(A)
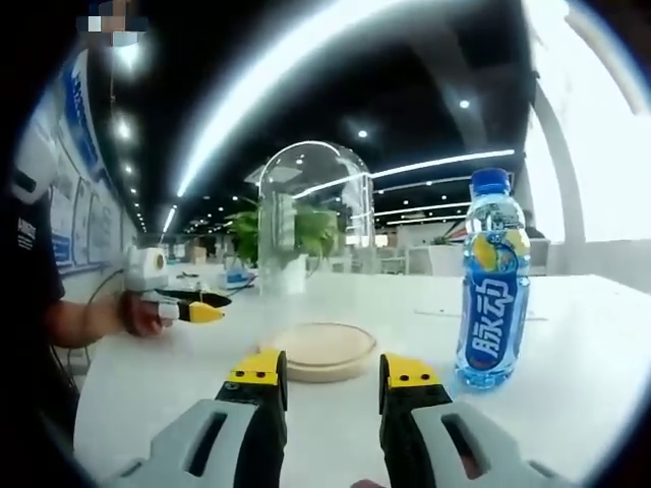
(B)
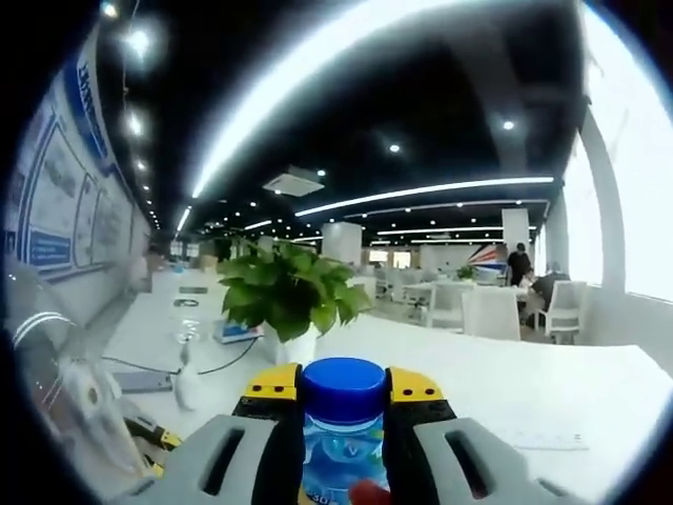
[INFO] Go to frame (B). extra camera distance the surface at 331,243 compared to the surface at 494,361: 4.52 m.
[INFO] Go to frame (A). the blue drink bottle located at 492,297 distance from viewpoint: 0.14 m.
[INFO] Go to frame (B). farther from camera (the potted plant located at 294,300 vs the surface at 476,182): The surface at 476,182.
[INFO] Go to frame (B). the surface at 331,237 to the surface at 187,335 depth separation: 4.47 m.
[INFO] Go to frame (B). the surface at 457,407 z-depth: 0.33 m.
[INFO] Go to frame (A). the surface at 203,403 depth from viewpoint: 0.05 m.
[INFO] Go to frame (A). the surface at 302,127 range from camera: 2.70 m.
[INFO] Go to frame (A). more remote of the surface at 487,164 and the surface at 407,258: The surface at 487,164.
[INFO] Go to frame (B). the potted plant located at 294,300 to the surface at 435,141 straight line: 2.90 m.
